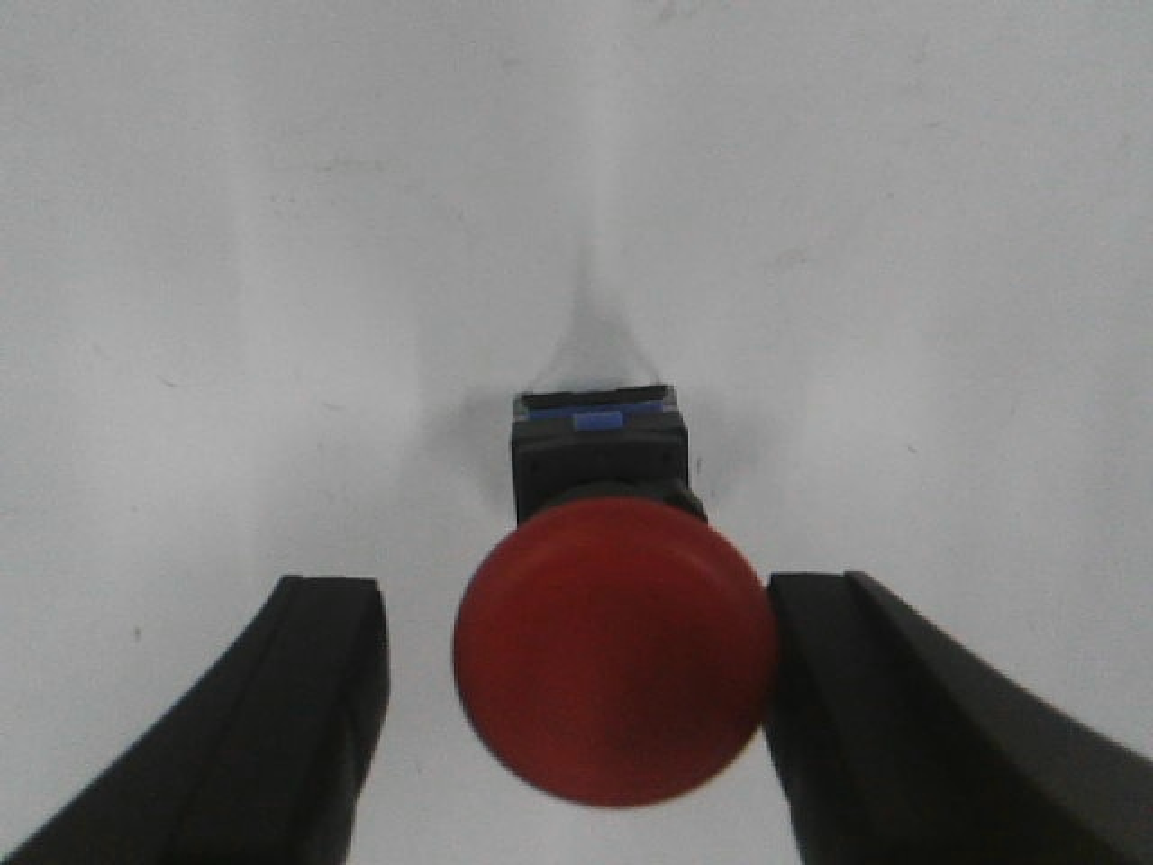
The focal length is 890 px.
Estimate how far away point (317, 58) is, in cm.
16.2
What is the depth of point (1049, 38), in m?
0.168
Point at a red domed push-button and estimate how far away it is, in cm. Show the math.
Pixel: (615, 644)
Edges: (454, 651), (777, 651)
Size in pixels = 777 - 454 = 323 px
True size ~ 3.9 cm
Distance = focal length * true size / size in pixels = 890 * 3.9 / 323 = 10.7 cm
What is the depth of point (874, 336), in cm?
18.1
